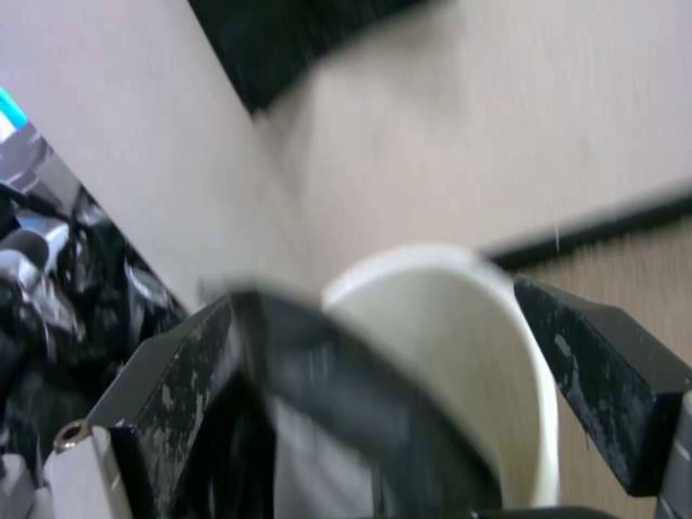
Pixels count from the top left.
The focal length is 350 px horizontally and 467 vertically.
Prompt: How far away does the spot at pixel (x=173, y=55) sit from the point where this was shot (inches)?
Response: 20.3 inches.

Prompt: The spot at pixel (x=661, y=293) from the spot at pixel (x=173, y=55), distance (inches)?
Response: 29.3 inches.

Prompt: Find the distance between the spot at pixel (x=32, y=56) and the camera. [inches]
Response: 21.4 inches.

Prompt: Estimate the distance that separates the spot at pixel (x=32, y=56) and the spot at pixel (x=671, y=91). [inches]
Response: 36.8 inches.

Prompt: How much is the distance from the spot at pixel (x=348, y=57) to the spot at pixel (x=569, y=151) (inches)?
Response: 13.7 inches.

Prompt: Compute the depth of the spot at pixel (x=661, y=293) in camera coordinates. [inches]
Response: 18.9 inches.

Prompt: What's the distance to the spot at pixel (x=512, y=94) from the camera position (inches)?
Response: 19.3 inches.

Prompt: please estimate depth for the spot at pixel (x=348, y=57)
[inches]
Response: 19.3 inches.

